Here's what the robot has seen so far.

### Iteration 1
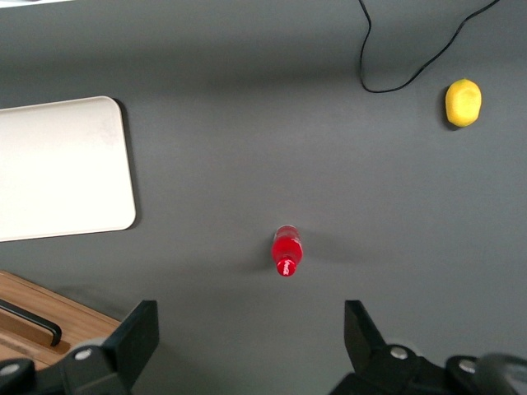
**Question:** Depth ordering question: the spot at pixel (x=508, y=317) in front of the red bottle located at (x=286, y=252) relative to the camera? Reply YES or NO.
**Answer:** NO

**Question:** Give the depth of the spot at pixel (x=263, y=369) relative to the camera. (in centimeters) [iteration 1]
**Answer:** 66.7 centimeters

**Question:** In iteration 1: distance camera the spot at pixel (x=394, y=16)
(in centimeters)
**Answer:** 57.7 centimeters


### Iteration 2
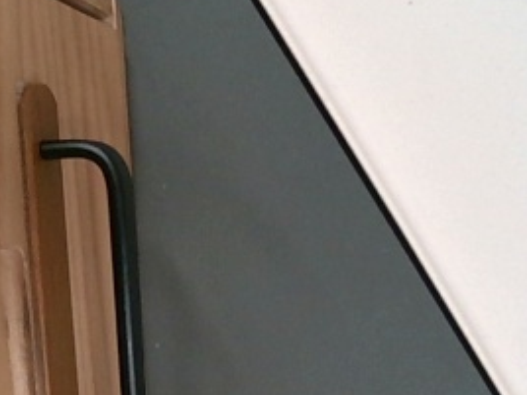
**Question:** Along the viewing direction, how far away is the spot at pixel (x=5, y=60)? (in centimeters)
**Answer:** 25.4 centimeters

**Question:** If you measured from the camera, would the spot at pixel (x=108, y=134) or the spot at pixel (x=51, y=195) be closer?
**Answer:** the spot at pixel (x=51, y=195)

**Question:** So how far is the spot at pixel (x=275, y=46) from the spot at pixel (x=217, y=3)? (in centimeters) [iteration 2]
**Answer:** 3.8 centimeters

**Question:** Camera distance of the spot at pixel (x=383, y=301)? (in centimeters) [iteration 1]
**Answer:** 63.6 centimeters

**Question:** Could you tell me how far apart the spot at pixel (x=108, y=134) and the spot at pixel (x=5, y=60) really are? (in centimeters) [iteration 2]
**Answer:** 11.1 centimeters

